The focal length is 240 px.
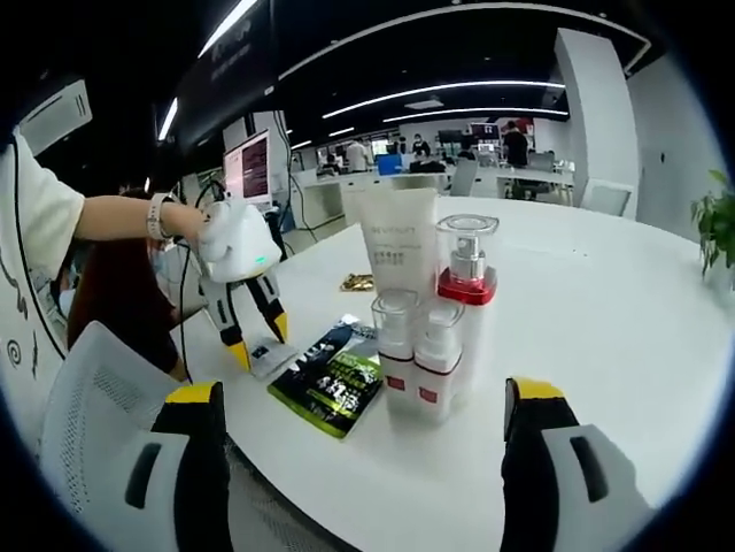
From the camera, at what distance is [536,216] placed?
660mm

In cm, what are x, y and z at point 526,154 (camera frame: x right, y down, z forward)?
(246.9, -185.7, 273.3)

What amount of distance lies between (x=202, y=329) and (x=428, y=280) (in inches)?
16.62

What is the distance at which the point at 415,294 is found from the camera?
0.528ft

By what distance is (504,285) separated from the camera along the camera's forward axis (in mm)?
350

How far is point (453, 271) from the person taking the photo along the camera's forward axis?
15.2 cm

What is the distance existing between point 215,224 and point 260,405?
0.19 m

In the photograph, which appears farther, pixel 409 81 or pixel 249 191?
pixel 409 81

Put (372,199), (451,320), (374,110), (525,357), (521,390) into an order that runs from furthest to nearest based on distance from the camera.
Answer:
(374,110) > (525,357) > (372,199) > (451,320) > (521,390)

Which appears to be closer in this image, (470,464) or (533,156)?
(470,464)

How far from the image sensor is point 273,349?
12.25 inches

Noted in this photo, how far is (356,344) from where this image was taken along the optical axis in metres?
0.29

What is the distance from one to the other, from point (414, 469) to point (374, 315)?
13.2 cm

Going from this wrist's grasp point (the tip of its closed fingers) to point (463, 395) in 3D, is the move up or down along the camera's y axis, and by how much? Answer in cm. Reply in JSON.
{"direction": "down", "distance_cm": 4.7}

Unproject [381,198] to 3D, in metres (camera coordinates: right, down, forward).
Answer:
(0.012, -0.053, 0.157)

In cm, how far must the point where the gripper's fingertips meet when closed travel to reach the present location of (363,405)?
10.9

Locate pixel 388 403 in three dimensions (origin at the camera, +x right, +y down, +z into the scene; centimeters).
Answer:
(2.4, 12.1, 21.1)

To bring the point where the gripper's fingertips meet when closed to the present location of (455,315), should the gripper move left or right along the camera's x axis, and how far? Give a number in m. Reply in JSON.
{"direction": "right", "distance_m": 0.042}

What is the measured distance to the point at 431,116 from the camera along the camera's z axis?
4.33m

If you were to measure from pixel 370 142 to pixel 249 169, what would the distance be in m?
5.00

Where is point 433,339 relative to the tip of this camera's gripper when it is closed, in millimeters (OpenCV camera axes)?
(31, -17, 13)

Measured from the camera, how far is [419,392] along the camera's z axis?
0.544 ft

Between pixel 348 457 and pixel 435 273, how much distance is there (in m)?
0.17

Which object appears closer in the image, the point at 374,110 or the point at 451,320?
the point at 451,320

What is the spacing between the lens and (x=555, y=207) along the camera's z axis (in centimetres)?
74.6

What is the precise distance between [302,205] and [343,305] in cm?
333.7

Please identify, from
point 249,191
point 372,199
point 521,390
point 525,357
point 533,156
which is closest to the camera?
point 521,390
